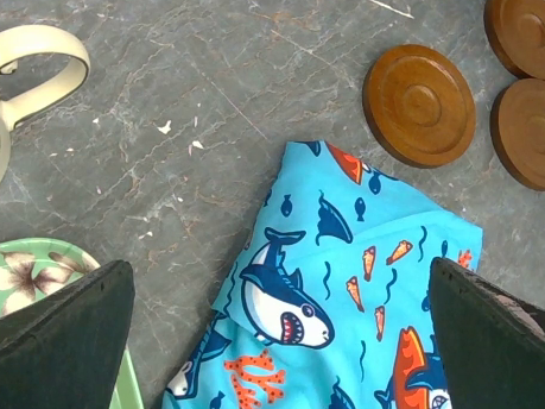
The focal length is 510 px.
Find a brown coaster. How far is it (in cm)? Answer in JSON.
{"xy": [418, 95], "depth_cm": 44.1}
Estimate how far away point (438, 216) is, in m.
0.372
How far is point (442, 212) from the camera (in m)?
0.375
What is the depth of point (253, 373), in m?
0.322
